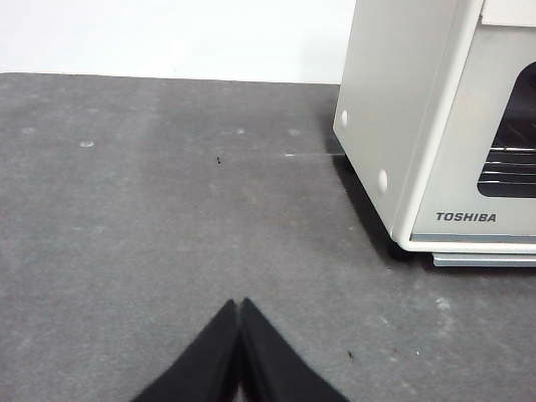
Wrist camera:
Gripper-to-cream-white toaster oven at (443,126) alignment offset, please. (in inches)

4.7 inches to the right; 0.7 inches up

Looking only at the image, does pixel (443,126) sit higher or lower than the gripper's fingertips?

higher

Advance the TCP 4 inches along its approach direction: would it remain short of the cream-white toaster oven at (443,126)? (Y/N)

Y

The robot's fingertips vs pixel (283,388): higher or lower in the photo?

higher

